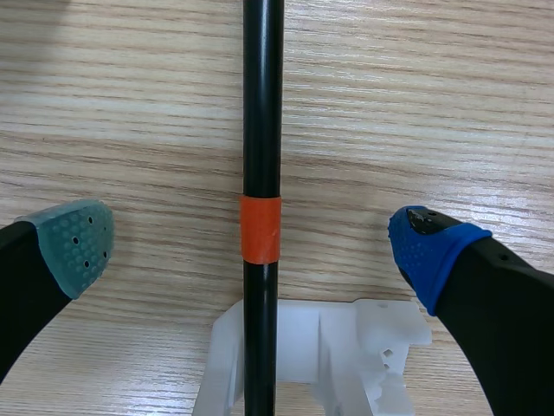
Tell me if the black rod seen at (261, 130) is nearer to the camera than 200 mm. (yes/no) Yes
How far into the scene is the white stand seen at (312, 355), counting from the camera? The camera is 134 mm from the white stand seen at (312, 355).
Give me the depth of the spot at pixel (237, 82). Approximately 118 mm.
Depth estimate for the spot at pixel (148, 257), please. That's 141 mm.
From the camera's viewpoint, is the spot at pixel (329, 13) closer in than the spot at pixel (177, 286)? (yes/no) Yes
